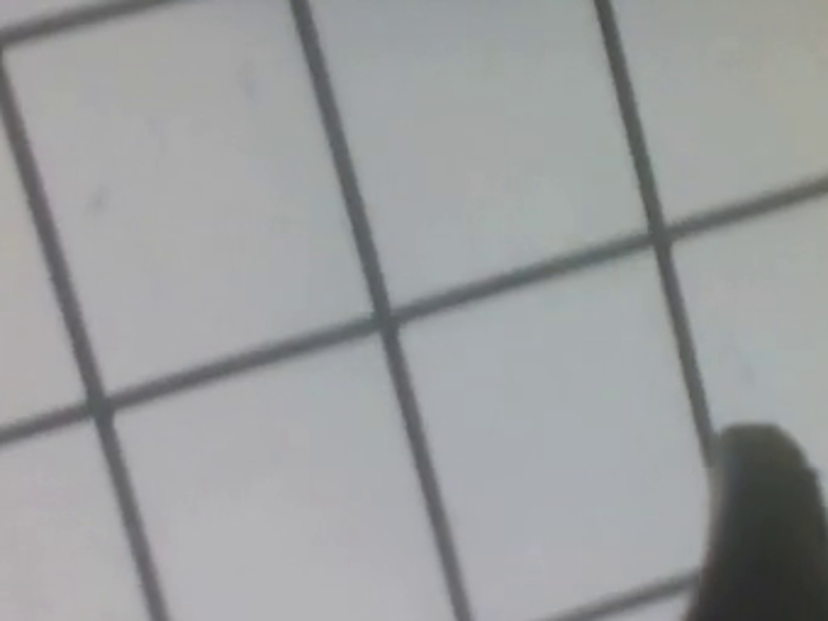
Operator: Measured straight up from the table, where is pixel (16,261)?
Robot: Approximately 0.0 cm.
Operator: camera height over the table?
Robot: Approximately 20.4 cm.
